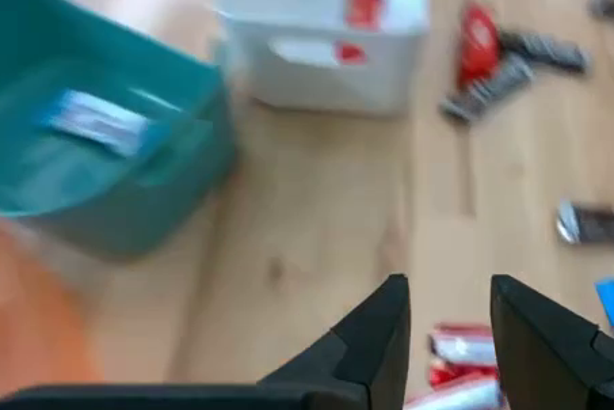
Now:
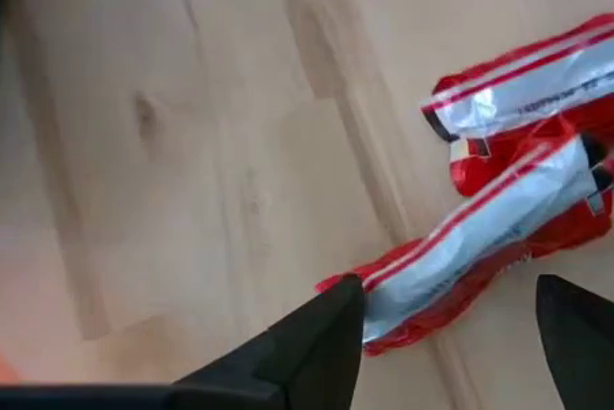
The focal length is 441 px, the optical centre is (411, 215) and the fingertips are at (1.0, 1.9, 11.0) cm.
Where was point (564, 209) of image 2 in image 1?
out of view
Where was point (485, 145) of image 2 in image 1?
[453, 367]
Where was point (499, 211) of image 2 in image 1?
[455, 400]
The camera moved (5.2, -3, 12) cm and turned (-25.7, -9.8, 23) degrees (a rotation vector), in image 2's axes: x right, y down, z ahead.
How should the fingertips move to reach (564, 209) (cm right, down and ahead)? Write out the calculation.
In image 1: out of view, so can't triangulate
Estimated depth ≈ 9.9 cm
Right of the camera = (x - centre x) × depth / focal length = (564 - 411) × 9.9 / 441 = 3.4 cm
Down from the camera = (y - centre y) × depth / focal length = (209 - 215) × 9.9 / 441 = -0.1 cm
Offset = (right, down, depth) - fingertips = (3.4, -0.1, 9.9) - (1.0, 1.9, 11.0) = (2.4, -2.0, -1.1) cm
Between the fingers? no
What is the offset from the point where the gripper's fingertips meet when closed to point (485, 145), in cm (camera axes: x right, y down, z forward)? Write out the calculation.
In image 1: (453, 367)
Lens distortion: small
With the camera's turn undone = (453, 367) rotated by (25.7, 9.8, -23) degrees = (544, 126)
Disparity in x = 544 - 485 = 59 px
Pixels from centre = 544 - 411 = 133 px
Depth = (focal length × move right - pixels from centre × move ahead) / disparity = (441 × 5.2 - 133 × 12) / 59 = (2293.2 - 1596) / 59 = 697.2 / 59 = 11.8 cm
Right of the camera = (x - centre x) × depth / focal length = (485 - 411) × 11.8 / 441 = 2.0 cm
Down from the camera = (y - centre y) × depth / focal length = (145 - 215) × 11.8 / 441 = -1.9 cm
Offset = (right, down, depth) - fingertips = (2.0, -1.9, 11.8) - (1.0, 1.9, 11.0) = (1.0, -3.8, 0.8) cm
Between the fingers? no
